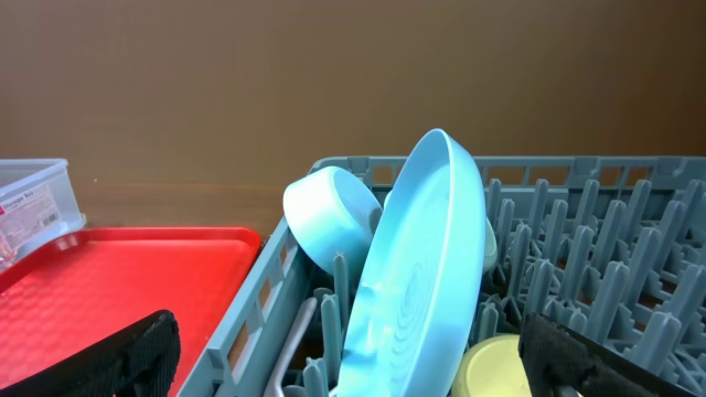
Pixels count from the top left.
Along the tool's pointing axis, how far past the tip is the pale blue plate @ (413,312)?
Something like 10.6 cm.
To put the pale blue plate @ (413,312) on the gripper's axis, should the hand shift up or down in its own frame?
The gripper should go down.
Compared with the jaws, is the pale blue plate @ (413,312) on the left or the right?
It's right for the pale blue plate @ (413,312).
